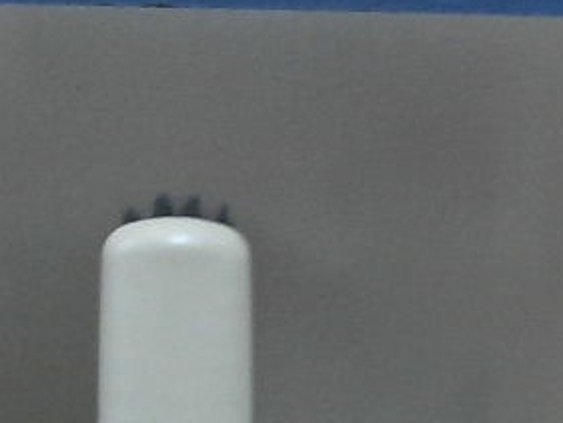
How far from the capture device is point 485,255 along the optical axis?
286 mm

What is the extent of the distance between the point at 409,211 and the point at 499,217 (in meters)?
0.027

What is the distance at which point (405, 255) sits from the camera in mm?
284

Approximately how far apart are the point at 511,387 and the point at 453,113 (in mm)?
84

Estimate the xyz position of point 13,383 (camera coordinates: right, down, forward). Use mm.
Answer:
(-81, 52, 272)

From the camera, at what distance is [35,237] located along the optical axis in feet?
0.893

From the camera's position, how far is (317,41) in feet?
0.918

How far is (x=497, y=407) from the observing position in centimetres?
28.7

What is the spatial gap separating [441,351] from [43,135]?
0.446ft

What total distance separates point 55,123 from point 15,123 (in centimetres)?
1.2

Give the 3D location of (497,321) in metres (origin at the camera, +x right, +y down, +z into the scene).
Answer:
(0.064, 0.033, 0.287)

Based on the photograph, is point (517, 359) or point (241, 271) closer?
point (241, 271)

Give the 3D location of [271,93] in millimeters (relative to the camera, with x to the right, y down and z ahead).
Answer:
(-3, -35, 279)

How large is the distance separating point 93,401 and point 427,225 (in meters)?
0.113

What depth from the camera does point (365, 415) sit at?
0.929ft

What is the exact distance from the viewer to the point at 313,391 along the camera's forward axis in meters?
0.281

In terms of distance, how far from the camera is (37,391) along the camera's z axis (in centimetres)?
27.3

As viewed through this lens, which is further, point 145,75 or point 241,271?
point 145,75

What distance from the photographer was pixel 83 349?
0.274m

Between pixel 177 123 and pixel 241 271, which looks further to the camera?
pixel 177 123

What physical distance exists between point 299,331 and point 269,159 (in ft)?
0.172
